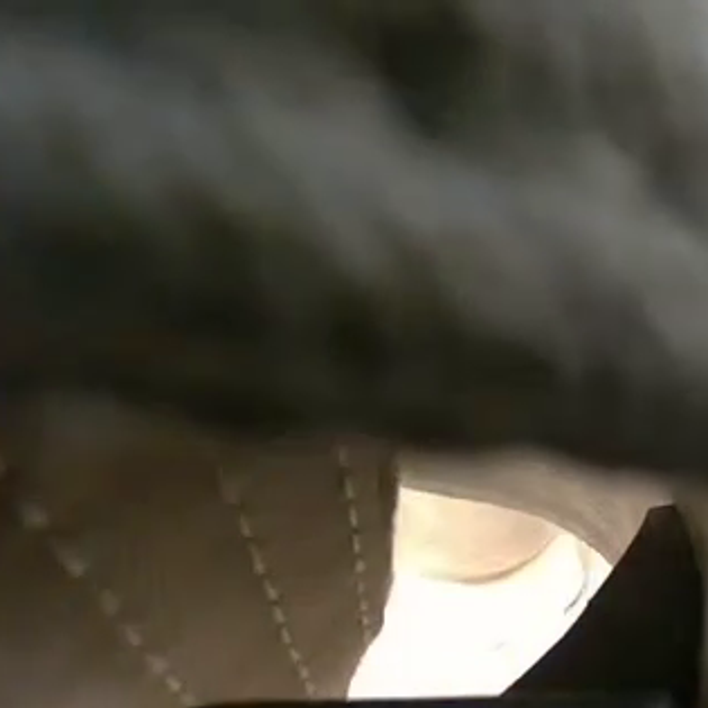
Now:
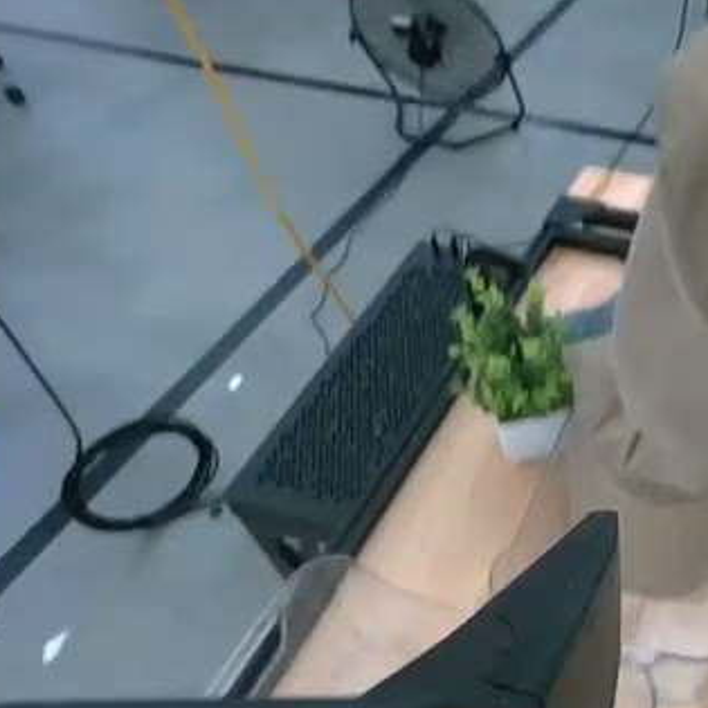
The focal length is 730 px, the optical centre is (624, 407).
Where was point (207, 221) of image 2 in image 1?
out of view
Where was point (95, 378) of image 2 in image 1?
out of view
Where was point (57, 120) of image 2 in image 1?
out of view
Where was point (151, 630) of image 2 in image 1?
out of view
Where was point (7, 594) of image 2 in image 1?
out of view
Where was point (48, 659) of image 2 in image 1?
out of view
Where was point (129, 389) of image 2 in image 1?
out of view
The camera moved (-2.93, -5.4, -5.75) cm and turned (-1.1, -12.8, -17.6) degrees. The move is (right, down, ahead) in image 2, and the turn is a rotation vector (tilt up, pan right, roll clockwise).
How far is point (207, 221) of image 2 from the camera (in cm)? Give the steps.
Match in image 1: out of view, so can't triangulate
Estimated depth: about 236.5 cm
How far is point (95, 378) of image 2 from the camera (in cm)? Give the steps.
Match in image 1: out of view, so can't triangulate
Estimated depth: about 189.7 cm
